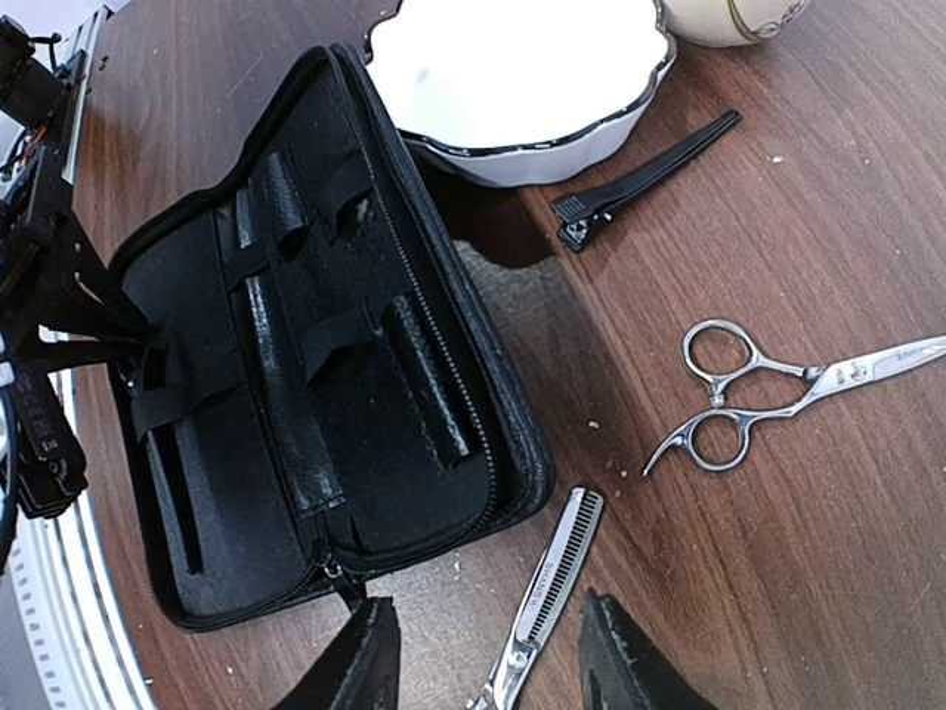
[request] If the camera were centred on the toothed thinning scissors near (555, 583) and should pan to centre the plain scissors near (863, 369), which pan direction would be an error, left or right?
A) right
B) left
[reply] B) left
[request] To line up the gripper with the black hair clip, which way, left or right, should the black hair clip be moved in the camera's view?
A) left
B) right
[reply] A) left
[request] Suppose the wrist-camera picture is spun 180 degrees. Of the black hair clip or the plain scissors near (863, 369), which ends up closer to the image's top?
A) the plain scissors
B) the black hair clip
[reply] A) the plain scissors
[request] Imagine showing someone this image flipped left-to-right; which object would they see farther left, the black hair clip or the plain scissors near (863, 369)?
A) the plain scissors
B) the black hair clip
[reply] A) the plain scissors
